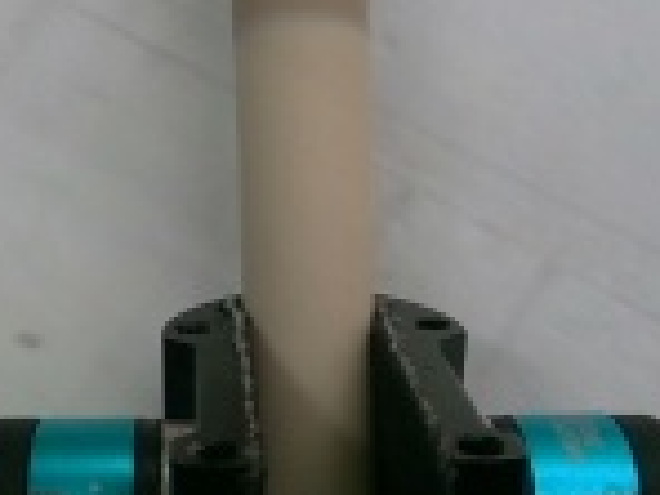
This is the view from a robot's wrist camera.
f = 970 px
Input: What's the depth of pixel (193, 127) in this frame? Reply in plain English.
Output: About 0.127m.
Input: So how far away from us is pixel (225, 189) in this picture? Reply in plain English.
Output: Estimated at 0.123m.
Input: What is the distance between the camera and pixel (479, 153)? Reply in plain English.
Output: It's 0.123m away.
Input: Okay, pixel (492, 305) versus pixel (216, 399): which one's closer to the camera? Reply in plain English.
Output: The closer one is pixel (216, 399).
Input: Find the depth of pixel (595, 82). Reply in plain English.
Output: I'd say 0.126m.
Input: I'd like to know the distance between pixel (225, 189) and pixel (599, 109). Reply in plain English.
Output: I get 0.047m.
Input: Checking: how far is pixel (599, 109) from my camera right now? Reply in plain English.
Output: Depth: 0.125m.
